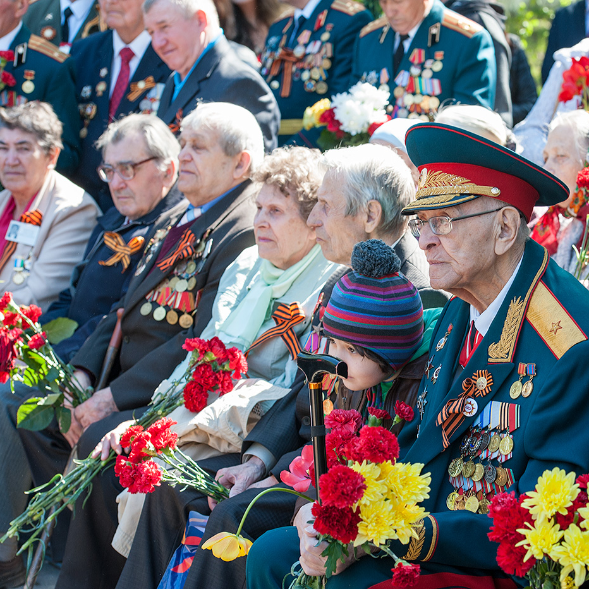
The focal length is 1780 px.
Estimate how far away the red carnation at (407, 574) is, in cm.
441.8
